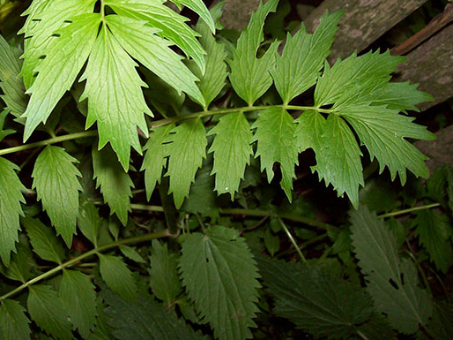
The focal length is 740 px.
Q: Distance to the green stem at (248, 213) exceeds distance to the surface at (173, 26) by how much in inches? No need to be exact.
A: 11
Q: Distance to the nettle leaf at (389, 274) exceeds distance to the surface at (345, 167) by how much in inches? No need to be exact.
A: 5
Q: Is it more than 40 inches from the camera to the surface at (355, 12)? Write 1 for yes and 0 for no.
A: 0
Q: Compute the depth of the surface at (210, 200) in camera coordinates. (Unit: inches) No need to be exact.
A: 29
